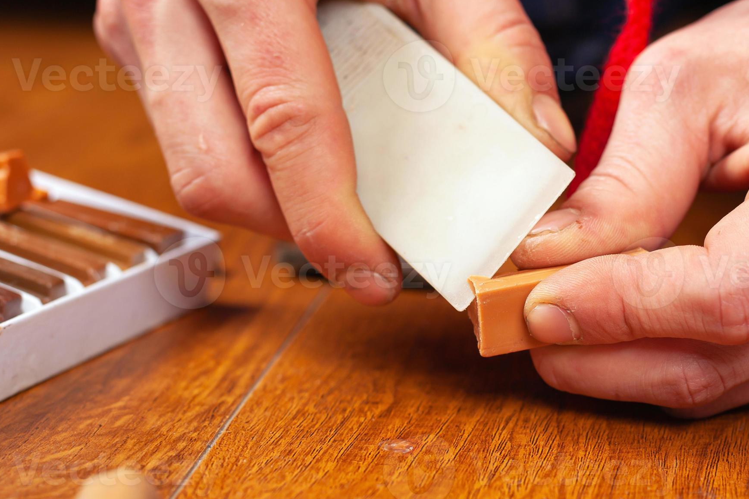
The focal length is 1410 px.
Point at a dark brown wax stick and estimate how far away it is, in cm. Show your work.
Location: (110, 222)
Opposite edges: (24, 204), (181, 239)
Size in the image = sqrt((181 - 24)^2 + (239 - 204)^2) = 161 px
True size ≈ 3.9 cm
Depth = focal length * true size / size in the image = 1410 * 3.9 / 161 = 34.2 cm
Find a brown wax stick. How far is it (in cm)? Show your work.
Location: (507, 309)
Opposite edges: (476, 339), (641, 248)
Size in the image = sqrt((641 - 476)^2 + (339 - 248)^2) = 188 px
True size ≈ 3.7 cm
Depth = focal length * true size / size in the image = 1410 * 3.7 / 188 = 27.8 cm
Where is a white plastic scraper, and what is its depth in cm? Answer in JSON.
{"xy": [436, 152], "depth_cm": 29.5}
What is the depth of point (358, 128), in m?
0.311
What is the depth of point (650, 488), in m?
0.266
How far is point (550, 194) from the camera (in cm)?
28.4
